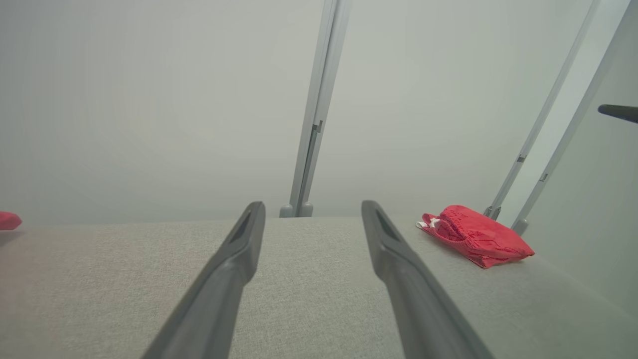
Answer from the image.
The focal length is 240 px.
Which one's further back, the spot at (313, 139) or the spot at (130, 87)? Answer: the spot at (313, 139)
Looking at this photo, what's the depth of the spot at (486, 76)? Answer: approximately 83.4 centimetres
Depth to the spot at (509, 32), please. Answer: approximately 78.7 centimetres
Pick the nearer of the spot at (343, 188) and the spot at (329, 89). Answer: the spot at (329, 89)
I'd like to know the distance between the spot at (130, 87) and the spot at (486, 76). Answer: approximately 104.8 centimetres
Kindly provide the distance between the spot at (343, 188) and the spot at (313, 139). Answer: approximately 20.6 centimetres
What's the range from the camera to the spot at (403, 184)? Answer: approximately 91.6 centimetres
